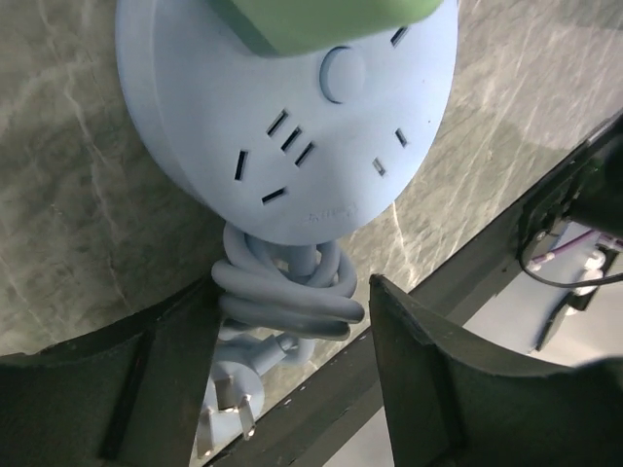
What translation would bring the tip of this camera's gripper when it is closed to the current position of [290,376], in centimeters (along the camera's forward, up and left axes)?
(7.3, -6.4, 0.6)

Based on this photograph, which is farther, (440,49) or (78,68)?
(440,49)

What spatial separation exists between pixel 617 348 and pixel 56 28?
1.053 metres

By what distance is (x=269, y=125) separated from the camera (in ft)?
0.318

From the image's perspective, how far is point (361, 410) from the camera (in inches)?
11.97

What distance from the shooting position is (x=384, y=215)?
20.7cm

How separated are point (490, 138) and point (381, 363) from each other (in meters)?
0.182

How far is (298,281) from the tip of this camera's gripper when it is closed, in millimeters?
12

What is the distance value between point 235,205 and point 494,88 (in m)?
0.189

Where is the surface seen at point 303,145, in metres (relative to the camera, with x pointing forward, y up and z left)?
(0.105, 0.025, 0.002)

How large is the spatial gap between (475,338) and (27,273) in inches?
4.70

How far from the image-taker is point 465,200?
0.858ft

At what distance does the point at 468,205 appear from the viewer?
0.268m

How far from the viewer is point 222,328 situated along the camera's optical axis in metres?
0.147

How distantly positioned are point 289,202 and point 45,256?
0.233 feet

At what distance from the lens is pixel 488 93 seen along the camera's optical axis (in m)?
0.217

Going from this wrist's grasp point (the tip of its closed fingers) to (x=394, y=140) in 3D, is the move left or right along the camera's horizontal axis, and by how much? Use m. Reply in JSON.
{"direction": "right", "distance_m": 0.034}

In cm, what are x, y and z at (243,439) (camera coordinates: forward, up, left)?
(21.8, -11.7, 3.8)

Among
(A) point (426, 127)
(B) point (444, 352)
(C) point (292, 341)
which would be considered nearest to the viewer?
(B) point (444, 352)

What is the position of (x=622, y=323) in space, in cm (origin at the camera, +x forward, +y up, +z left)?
(80.8, -18.8, -67.0)

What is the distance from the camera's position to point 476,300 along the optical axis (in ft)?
1.207

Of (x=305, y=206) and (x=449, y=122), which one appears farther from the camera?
(x=449, y=122)

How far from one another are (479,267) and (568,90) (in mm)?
153

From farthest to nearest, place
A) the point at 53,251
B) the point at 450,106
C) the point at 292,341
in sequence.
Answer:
the point at 450,106
the point at 292,341
the point at 53,251

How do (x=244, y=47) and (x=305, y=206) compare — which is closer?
(x=244, y=47)

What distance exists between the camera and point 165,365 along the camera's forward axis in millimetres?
94

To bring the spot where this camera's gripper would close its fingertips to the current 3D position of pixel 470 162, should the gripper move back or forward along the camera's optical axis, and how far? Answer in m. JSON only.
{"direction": "forward", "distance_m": 0.091}
